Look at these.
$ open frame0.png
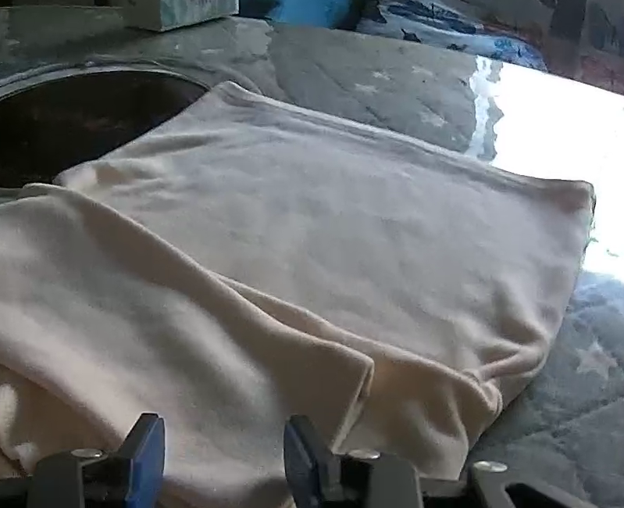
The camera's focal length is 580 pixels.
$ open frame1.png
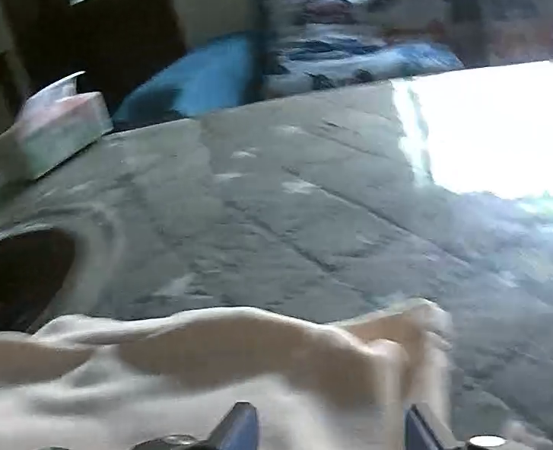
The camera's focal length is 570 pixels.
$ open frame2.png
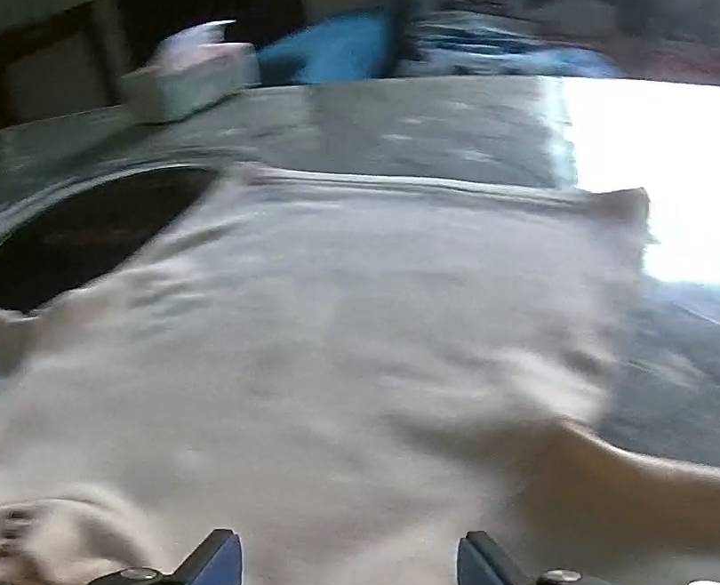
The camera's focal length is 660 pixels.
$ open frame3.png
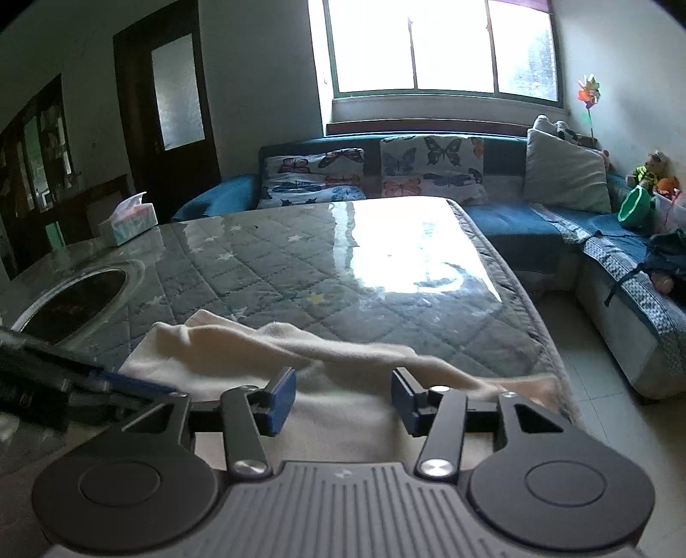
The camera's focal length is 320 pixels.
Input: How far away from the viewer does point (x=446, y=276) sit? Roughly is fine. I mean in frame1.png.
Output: 26 cm.
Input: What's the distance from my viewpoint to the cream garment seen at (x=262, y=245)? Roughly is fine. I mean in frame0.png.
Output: 28 cm.
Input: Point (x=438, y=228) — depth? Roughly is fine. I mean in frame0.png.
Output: 30 cm.
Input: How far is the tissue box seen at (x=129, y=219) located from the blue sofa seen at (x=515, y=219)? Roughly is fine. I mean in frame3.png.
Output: 153 cm.
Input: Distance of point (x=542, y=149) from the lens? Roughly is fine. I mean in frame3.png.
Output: 149 cm.
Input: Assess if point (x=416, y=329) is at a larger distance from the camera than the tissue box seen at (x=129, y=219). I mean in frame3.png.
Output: Nope.
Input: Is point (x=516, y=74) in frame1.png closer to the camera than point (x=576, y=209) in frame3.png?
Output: Yep.
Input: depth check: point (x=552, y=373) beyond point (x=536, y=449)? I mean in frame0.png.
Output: Yep.
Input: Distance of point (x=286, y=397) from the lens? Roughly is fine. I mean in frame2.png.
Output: 26 cm.
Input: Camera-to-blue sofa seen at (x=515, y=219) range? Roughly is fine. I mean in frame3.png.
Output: 135 cm.
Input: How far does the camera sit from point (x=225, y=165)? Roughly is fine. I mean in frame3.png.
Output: 203 cm.
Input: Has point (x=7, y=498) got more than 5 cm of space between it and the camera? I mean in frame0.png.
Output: Yep.
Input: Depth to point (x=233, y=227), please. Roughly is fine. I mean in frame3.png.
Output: 52 cm.
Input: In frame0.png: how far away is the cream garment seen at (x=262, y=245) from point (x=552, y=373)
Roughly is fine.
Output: 15 cm.
